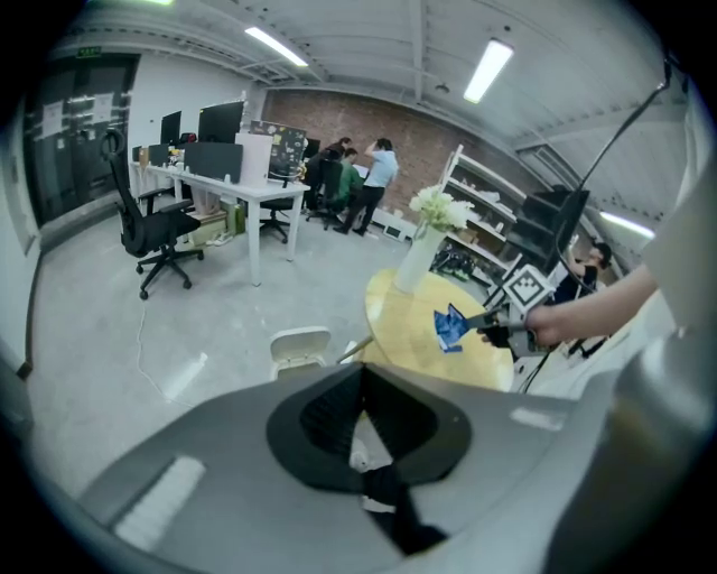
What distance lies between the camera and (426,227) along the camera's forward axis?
18.35 inches

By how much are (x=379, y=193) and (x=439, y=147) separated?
178.9 cm

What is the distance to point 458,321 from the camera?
36.2 centimetres

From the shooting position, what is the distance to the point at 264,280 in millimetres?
1349

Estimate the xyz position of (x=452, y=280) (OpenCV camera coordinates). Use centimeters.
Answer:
(155.6, 1.5, 265.0)

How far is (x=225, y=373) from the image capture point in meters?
0.714

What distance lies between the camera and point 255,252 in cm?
110.2

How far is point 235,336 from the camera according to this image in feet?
2.944

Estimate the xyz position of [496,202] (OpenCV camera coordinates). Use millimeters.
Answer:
(2495, -1417, 2422)

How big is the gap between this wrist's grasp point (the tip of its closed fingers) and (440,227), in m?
0.437

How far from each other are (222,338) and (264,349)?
0.288 m

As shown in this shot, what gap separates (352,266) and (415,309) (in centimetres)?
152.4

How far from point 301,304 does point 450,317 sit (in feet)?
3.808

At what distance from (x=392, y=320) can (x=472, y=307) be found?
1.438 feet

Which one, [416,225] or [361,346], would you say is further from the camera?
[416,225]

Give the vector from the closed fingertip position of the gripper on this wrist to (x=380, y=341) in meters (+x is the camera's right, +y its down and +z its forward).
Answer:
(0.041, 0.094, 0.279)

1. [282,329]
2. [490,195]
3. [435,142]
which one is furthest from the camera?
[435,142]

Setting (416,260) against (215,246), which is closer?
(416,260)

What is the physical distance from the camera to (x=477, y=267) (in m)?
2.989

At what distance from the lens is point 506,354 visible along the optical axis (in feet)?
1.541

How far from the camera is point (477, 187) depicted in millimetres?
2689

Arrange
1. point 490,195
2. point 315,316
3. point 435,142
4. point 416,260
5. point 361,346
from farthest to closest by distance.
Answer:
point 435,142, point 490,195, point 315,316, point 361,346, point 416,260

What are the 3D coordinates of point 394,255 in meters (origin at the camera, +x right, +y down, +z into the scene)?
(0.568, -0.406, 2.696)

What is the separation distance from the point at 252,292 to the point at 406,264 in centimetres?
121.7

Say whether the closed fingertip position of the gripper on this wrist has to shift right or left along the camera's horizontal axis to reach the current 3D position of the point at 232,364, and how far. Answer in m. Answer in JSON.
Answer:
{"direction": "left", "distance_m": 0.732}

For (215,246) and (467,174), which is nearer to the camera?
(215,246)

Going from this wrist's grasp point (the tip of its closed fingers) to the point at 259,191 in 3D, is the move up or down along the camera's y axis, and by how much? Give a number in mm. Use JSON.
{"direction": "up", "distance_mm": 596}
